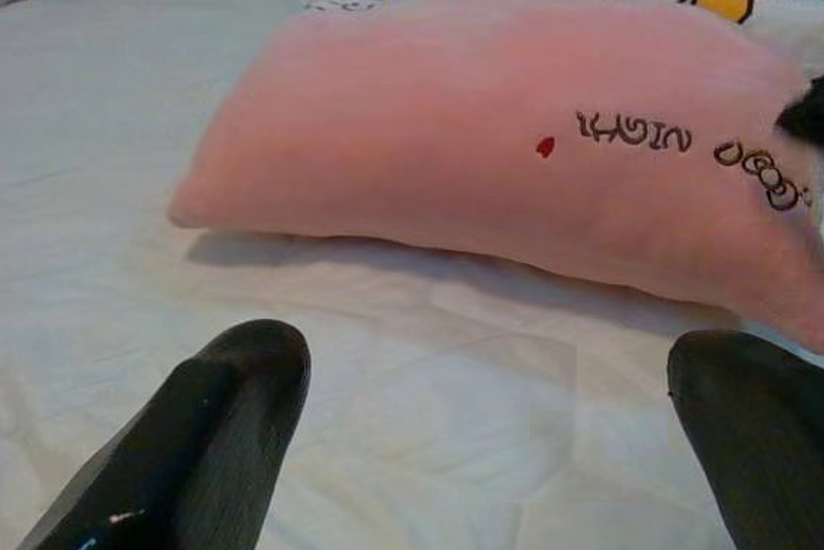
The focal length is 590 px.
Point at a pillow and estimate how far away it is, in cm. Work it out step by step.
Location: (510, 152)
Endpoints: (242, 78), (820, 194)
Apparent size = √((820 − 242)² + (194 − 78)²) = 590 px
Actual size ≈ 32.1 cm
Distance from the camera = focal length × actual size / apparent size = 590 × 32.1 / 590 = 32.1 cm
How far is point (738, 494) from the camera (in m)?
0.082
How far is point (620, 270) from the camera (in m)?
0.322
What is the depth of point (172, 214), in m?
0.359
